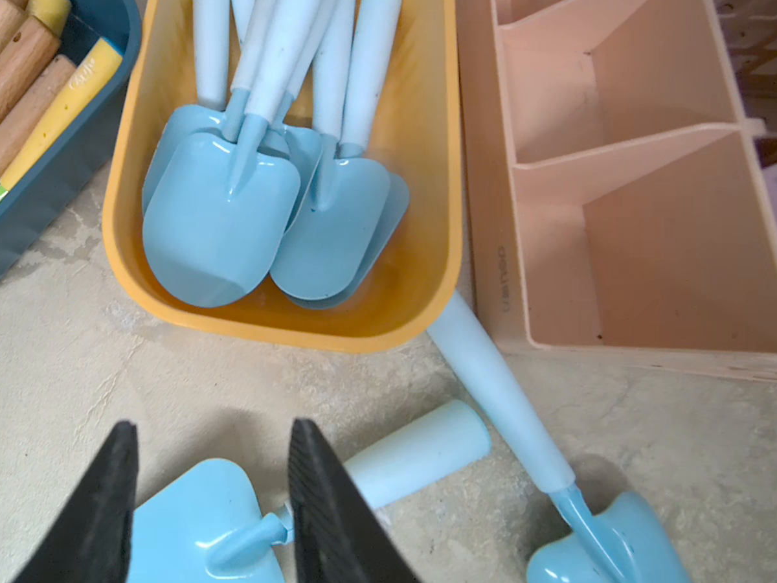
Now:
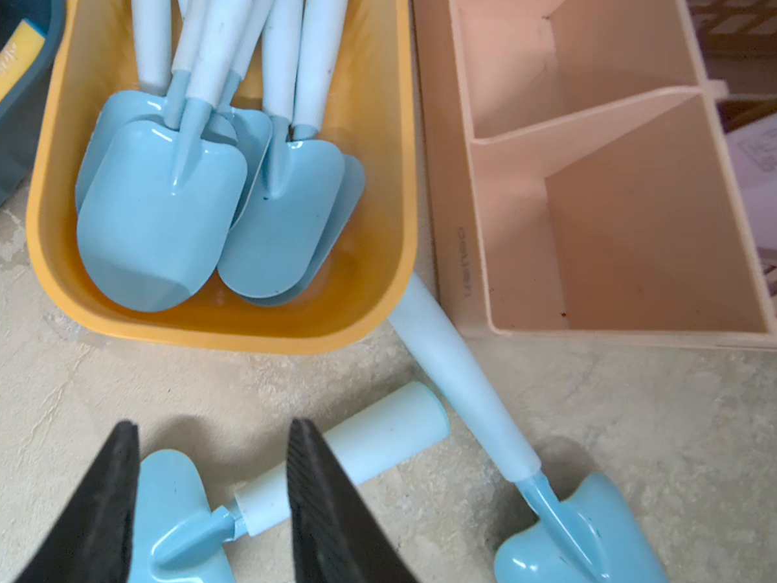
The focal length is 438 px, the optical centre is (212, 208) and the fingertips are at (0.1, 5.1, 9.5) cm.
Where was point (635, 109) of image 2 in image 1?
[674, 142]
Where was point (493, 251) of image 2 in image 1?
[532, 270]
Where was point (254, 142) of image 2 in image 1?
[305, 157]
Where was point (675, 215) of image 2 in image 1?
[712, 243]
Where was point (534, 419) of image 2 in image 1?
[568, 436]
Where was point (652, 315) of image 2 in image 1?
[688, 337]
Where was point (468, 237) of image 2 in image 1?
[508, 256]
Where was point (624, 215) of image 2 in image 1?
[662, 242]
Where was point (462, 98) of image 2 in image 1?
[505, 125]
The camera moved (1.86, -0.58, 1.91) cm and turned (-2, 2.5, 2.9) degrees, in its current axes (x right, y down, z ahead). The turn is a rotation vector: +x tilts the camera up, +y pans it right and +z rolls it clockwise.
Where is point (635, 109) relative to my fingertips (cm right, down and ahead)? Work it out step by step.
In image 1: (674, 142)
Lens distortion: small
Without the rotation = (674, 142) rotated by (2, -2.5, -2.9) degrees = (634, 107)
Shift in y = 107 − 109 = -2 px, too small to triangulate
Depth by eye ≈ 17.5 cm
Right of the camera ≈ 17.0 cm
Down from the camera ≈ -3.7 cm
Offset = (right, down, depth) − fingertips = (17.0, -3.7, 17.5) − (0.1, 5.1, 9.5) = (16.9, -8.8, 8.0) cm
Between the fingers? no
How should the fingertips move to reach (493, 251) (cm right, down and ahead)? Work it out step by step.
In image 1: (532, 270)
Lens distortion: small, but non-square pixels can throw off triangulation
Depth by eye ≈ 23.8 cm
Right of the camera = (x − centre x) × depth ÷ focal length = (493 − 212) × 23.8 ÷ 438 = 15.3 cm
Down from the camera = (y − centre y) × depth ÷ focal length = (251 − 208) × 23.8 ÷ 438 = 2.3 cm
Offset = (right, down, depth) − fingertips = (15.3, 2.3, 23.8) − (0.1, 5.1, 9.5) = (15.2, -2.8, 14.3) cm
Between the fingers? no
